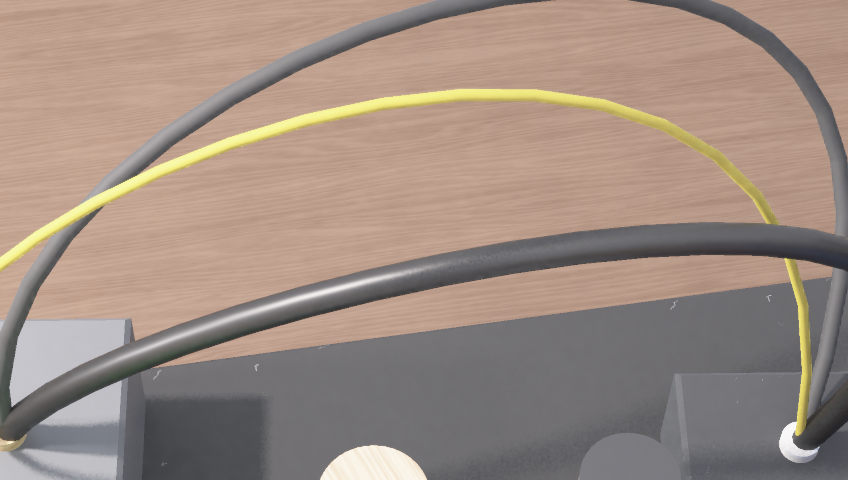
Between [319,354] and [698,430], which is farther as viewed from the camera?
[319,354]

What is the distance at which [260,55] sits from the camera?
6.031 feet

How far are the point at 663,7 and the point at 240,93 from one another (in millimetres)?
1232

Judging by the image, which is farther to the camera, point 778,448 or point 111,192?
point 778,448

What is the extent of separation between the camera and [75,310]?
1.70 m

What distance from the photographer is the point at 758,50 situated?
1853 millimetres

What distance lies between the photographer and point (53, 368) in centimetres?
79.4

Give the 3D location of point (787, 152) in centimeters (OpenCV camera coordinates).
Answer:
(29.5, -7.1, 179.5)

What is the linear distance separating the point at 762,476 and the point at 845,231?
94mm

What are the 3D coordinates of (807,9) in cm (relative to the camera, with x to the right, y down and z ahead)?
(32.6, -19.6, 187.8)

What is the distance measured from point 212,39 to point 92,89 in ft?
0.36

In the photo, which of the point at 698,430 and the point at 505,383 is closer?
the point at 698,430

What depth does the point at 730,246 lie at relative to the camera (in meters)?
0.68

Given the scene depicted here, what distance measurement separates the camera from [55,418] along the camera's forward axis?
782 mm

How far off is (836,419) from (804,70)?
0.405 feet

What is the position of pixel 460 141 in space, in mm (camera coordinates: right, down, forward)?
(30, -80, 1794)

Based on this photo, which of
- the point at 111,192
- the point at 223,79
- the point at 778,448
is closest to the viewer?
the point at 111,192

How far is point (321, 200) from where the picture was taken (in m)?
1.76

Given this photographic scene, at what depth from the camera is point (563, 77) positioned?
1.83 metres

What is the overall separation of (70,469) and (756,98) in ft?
3.75

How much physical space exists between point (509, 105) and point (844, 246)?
3.714ft

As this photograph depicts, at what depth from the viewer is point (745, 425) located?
2.644 feet

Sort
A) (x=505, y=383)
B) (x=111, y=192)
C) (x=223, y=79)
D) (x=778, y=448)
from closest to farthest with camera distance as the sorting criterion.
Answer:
(x=111, y=192)
(x=778, y=448)
(x=505, y=383)
(x=223, y=79)
